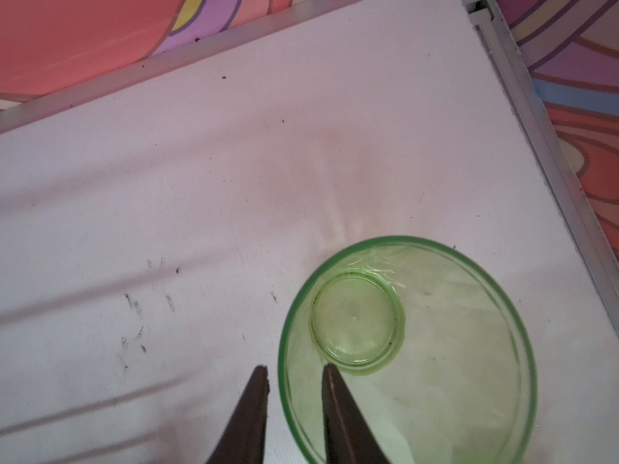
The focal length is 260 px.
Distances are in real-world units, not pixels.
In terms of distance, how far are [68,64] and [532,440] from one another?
16.62 inches

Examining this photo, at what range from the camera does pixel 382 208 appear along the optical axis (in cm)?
18.8

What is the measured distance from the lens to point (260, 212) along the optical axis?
18.6cm

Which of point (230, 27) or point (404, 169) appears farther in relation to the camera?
point (230, 27)

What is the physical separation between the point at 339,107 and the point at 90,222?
8.04 inches

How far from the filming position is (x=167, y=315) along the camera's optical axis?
17.6cm

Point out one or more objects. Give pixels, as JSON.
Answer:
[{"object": "yellow-green tumbler", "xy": [436, 361]}]

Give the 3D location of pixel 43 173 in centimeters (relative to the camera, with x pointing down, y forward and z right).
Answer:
(-4.3, 18.7, -20.8)

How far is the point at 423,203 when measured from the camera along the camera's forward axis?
0.621 ft

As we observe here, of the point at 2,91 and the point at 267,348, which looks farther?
the point at 2,91

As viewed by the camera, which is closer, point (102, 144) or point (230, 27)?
point (102, 144)

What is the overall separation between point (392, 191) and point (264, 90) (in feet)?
0.40

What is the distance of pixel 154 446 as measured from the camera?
0.17 metres

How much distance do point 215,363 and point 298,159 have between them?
0.480 feet

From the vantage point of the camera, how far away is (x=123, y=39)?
199 millimetres

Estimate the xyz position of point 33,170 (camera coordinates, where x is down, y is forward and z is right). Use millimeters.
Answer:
(-45, 188, -217)

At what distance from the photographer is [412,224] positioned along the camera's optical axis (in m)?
0.19

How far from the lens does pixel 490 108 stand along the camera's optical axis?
199 mm
